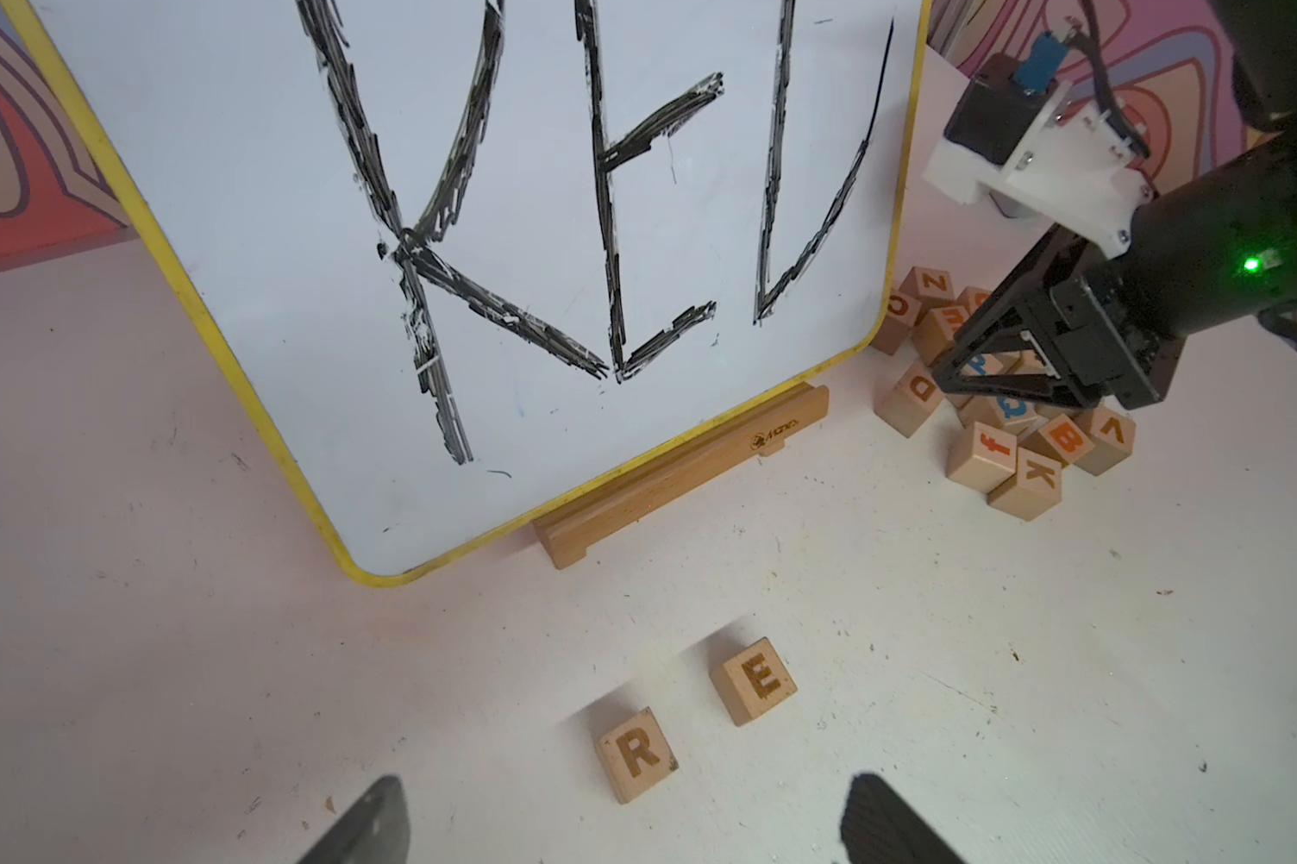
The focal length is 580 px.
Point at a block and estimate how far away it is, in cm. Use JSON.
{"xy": [637, 759], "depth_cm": 27.9}
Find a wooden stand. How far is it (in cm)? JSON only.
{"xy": [598, 515], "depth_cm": 30.3}
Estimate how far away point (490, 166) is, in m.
0.216
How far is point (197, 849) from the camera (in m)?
0.267
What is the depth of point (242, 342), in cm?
20.0
